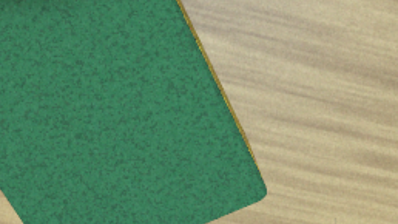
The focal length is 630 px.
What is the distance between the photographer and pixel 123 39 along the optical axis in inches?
6.80

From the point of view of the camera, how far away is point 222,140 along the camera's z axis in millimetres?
190

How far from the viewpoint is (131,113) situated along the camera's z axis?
0.183 m

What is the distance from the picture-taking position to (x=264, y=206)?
243mm

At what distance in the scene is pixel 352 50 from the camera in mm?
219

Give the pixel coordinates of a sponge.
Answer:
(73, 70)

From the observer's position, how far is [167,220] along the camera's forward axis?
7.89 inches
